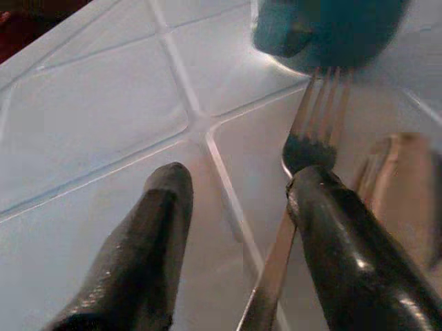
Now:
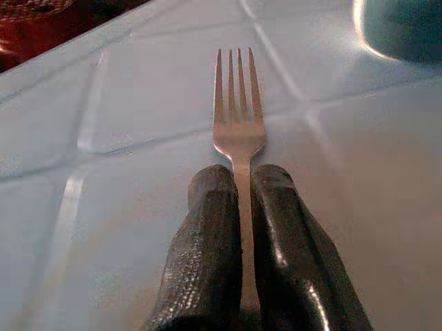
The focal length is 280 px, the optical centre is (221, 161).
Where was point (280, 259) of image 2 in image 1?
on the gripper
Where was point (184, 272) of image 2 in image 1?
on the gripper
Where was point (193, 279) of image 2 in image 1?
on the gripper
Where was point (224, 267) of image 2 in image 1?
on the gripper
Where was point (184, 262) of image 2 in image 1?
on the gripper
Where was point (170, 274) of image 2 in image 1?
on the gripper
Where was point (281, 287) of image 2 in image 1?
on the gripper
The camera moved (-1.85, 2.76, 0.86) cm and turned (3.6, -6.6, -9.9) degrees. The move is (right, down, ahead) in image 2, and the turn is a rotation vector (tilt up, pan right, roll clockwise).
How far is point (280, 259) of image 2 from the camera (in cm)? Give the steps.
Match in image 1: it moves with the camera, so can't triangulate
Depth by eye ≈ 6.1 cm
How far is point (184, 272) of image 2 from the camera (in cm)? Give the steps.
Match in image 1: it moves with the camera, so can't triangulate
Depth by eye ≈ 5.8 cm
